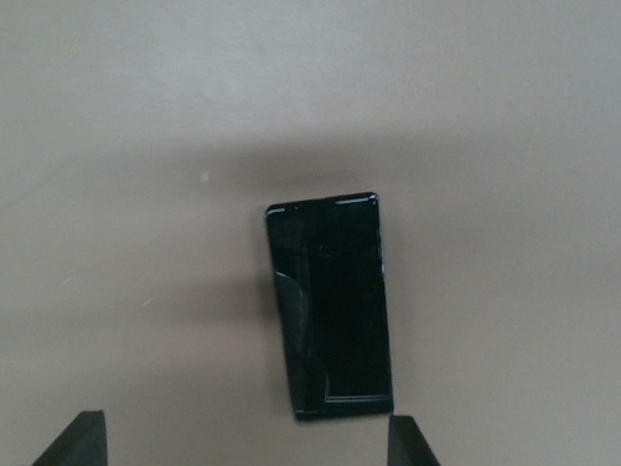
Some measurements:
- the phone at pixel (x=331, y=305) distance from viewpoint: 31 cm
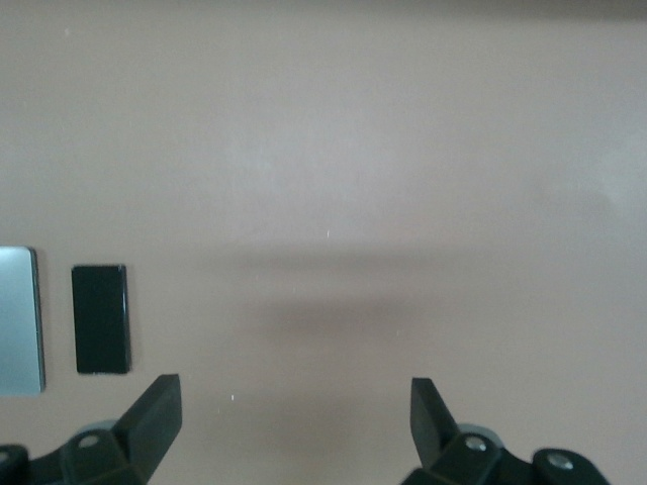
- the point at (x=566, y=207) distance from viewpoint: 56 cm
